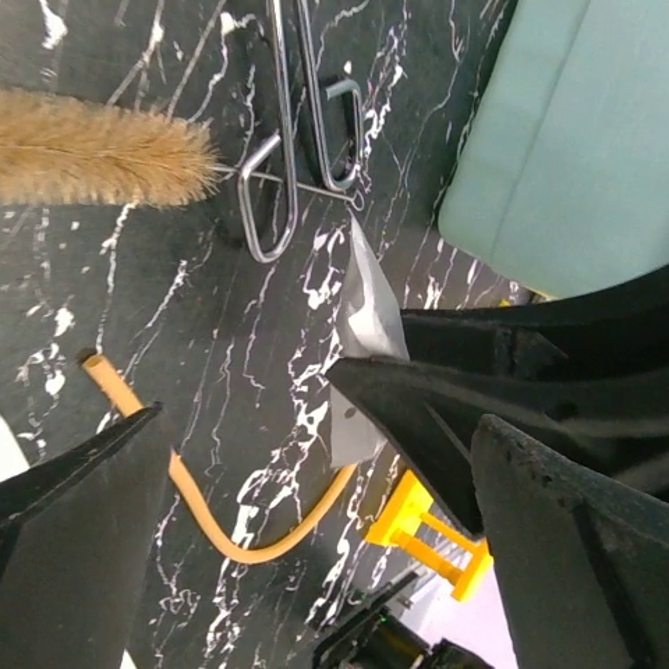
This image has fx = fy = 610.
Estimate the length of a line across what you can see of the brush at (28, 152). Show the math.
Actual size ~ 2.7 cm
Edges: (18, 204), (41, 93)
Size in pixels = sqrt((41 - 18)**2 + (204 - 93)**2) = 113 px
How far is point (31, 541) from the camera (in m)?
0.074
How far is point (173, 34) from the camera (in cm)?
17.4
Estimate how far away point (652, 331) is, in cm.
19.2
